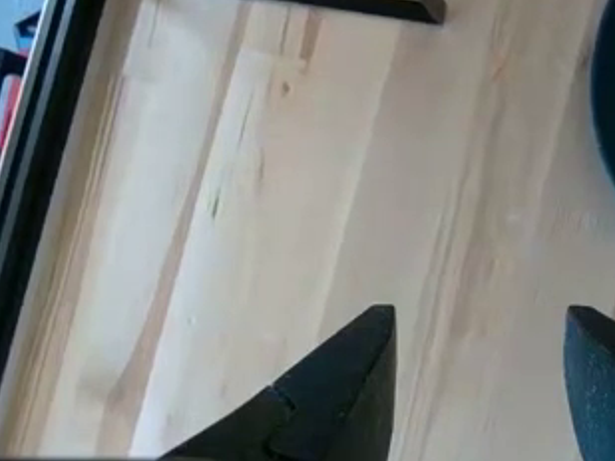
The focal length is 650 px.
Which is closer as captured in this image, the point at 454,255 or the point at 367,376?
the point at 367,376

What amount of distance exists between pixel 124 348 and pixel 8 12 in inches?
60.86

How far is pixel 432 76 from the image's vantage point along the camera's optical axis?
1.037 ft

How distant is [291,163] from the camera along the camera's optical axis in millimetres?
346

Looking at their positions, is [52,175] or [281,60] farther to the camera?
[52,175]

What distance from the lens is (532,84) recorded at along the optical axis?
0.965 ft

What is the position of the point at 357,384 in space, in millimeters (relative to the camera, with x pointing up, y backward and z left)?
(-18, -76, -6)

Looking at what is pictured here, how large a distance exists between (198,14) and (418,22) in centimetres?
13.0

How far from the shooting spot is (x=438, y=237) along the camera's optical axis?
12.17 inches

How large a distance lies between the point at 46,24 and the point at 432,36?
22.7 cm

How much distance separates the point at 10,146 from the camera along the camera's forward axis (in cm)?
40.4

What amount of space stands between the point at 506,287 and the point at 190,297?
172 millimetres

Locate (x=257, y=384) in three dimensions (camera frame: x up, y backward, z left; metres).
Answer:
(-0.080, -0.345, 0.024)

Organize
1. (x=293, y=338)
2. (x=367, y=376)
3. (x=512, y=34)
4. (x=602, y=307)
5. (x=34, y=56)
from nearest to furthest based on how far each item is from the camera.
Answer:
1. (x=367, y=376)
2. (x=602, y=307)
3. (x=512, y=34)
4. (x=293, y=338)
5. (x=34, y=56)

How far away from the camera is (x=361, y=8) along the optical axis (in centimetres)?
33.4

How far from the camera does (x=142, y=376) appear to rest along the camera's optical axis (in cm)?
37.6

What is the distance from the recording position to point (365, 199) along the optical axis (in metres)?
0.33

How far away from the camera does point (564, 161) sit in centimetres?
28.5

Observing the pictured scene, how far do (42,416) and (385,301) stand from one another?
0.711 feet

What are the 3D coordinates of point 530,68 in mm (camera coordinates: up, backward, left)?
(78, -295, -106)

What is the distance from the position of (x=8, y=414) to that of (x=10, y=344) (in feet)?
0.13

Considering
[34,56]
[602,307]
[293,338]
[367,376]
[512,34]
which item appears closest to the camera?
[367,376]

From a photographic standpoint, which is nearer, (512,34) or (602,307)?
(602,307)
